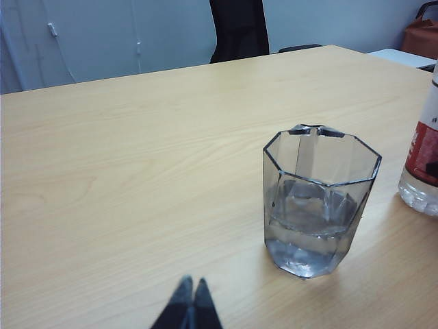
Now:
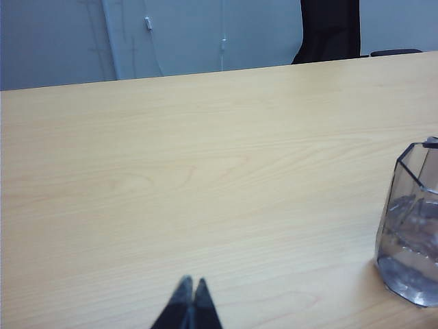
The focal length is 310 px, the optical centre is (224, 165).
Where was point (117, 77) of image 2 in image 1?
[22, 88]
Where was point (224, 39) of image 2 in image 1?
[138, 42]
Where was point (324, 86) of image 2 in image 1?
[230, 84]
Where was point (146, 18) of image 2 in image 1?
[50, 24]
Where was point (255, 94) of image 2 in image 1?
[163, 96]
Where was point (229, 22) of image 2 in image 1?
[142, 25]
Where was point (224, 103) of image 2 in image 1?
[129, 107]
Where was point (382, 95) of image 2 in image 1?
[281, 89]
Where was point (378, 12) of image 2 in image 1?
[284, 11]
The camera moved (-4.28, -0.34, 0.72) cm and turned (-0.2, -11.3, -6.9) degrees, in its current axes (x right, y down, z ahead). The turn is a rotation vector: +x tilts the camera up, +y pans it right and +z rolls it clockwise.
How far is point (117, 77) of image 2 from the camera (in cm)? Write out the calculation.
In image 1: (22, 88)
Lens distortion: small
Corrected for the turn = (22, 88) rotated by (0.2, 11.3, 6.9) degrees = (109, 76)
Disparity in x = 109 - 117 = -8 px, too small to triangulate
Estimated depth ≈ 178.2 cm
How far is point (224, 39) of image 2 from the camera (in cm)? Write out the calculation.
In image 1: (138, 42)
Lens distortion: small
Corrected for the turn = (138, 42) rotated by (0.2, 11.3, 6.9) degrees = (216, 39)
Disparity in x = 216 - 224 = -8 px, too small to triangulate
Estimated depth ≈ 181.8 cm
